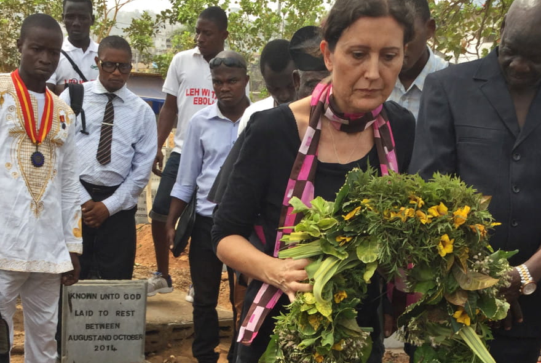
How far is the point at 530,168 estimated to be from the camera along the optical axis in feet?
8.95

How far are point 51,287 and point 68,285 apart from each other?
11 centimetres

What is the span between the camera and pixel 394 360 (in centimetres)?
585

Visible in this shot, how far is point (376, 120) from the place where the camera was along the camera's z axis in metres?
2.48

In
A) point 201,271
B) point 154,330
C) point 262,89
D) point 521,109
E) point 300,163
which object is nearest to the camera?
point 300,163

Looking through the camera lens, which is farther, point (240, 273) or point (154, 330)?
point (154, 330)

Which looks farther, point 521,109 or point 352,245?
point 521,109

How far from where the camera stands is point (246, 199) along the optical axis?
2.39 metres

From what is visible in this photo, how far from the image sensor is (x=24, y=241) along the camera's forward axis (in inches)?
164

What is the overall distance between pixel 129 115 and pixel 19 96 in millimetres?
1445

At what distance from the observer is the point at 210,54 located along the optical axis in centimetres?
661

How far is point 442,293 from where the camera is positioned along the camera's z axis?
2.04 meters

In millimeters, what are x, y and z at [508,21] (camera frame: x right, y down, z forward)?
(903, -607, 2824)

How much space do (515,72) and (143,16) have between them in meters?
12.4

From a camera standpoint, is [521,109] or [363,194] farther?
[521,109]

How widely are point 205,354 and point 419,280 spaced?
3701mm

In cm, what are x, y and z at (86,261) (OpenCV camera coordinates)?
(-138, 60, 568)

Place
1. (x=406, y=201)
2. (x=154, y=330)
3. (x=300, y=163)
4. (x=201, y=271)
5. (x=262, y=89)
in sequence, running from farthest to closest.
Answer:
1. (x=262, y=89)
2. (x=154, y=330)
3. (x=201, y=271)
4. (x=300, y=163)
5. (x=406, y=201)

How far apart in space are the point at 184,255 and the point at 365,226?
30.5ft

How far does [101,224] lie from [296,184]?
3393 mm

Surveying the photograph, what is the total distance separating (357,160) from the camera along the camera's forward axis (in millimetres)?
2425

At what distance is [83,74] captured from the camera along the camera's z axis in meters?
6.57

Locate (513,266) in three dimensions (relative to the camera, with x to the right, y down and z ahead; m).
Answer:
(0.90, 0.31, 2.77)
